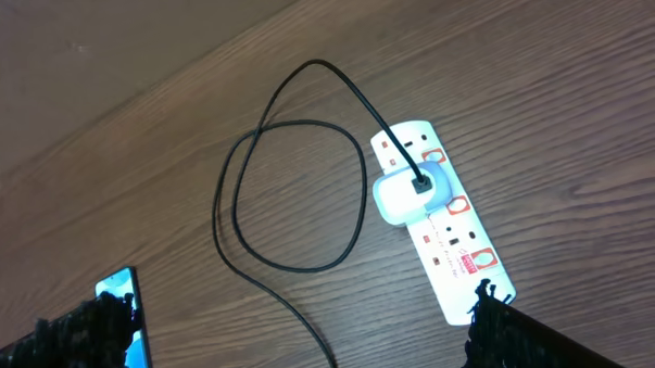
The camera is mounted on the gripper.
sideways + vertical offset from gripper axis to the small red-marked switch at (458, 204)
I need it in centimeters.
Right 14.8 centimeters, down 8.8 centimeters.
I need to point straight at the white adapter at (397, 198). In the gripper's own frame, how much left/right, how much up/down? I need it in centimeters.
Right 8.6 centimeters, down 7.9 centimeters.
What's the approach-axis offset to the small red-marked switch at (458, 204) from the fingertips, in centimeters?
~23.1 centimeters.
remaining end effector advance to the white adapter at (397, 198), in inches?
~8.9 inches.
